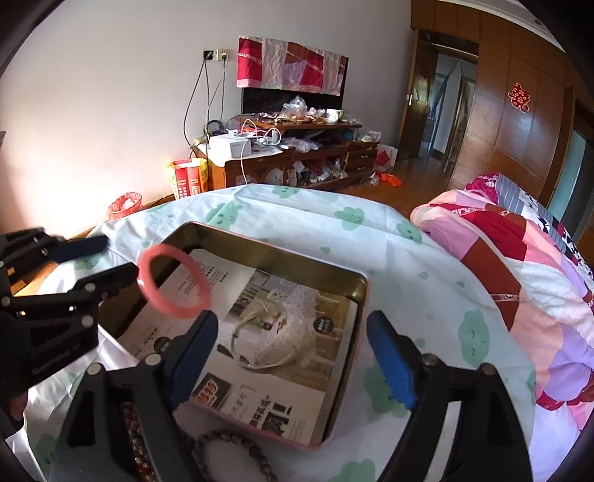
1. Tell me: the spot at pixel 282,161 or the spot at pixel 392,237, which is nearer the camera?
the spot at pixel 392,237
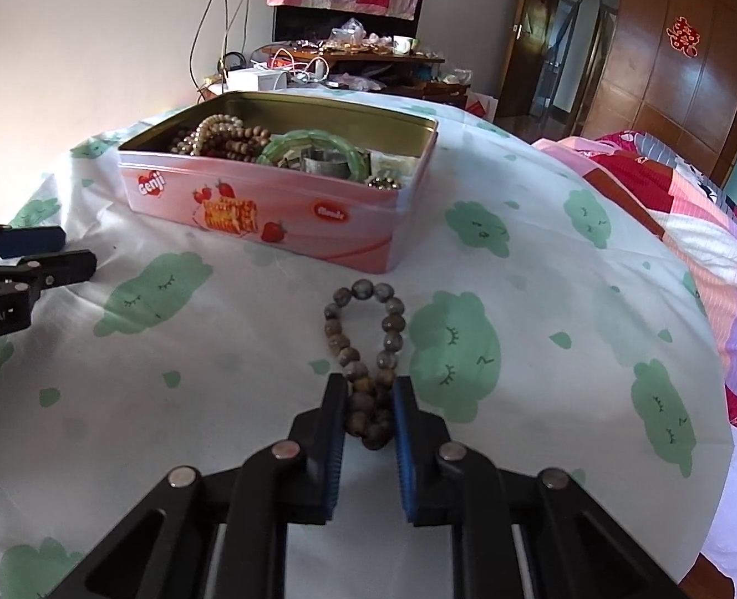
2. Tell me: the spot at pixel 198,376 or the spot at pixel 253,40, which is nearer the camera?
the spot at pixel 198,376
